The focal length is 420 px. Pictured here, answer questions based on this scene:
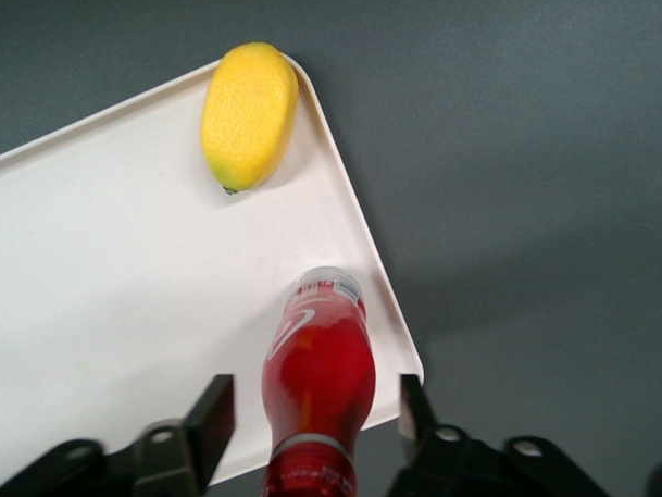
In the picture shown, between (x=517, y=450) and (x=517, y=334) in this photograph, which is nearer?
(x=517, y=450)

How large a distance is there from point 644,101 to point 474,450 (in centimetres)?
27.8

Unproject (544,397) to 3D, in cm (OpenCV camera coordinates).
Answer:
(15.7, 11.0, 30.3)

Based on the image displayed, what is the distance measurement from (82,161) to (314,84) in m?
0.157

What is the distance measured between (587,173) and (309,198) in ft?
0.609

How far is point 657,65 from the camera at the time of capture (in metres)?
0.262

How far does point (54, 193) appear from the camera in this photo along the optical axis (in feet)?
0.893

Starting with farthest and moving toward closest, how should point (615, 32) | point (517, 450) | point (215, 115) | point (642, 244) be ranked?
point (642, 244) > point (615, 32) > point (215, 115) > point (517, 450)

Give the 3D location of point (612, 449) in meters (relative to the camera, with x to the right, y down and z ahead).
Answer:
(0.214, 0.153, 0.311)

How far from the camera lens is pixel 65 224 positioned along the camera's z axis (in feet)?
0.905

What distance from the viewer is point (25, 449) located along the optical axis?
0.305m

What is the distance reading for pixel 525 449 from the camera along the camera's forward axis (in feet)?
0.307

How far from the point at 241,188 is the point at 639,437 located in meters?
0.343

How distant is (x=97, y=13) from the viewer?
0.831 ft

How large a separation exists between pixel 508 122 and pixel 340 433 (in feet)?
0.740

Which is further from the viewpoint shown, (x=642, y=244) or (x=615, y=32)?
(x=642, y=244)

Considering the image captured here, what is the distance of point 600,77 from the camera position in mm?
263

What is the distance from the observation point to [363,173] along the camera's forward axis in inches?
10.71

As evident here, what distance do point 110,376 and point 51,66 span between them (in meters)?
0.207

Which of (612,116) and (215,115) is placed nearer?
(215,115)

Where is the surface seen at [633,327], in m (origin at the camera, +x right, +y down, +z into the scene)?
(0.217, 0.057, 0.294)

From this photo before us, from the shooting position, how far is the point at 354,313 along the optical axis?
0.204 m

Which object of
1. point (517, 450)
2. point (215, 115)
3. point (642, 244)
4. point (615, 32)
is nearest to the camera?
point (517, 450)
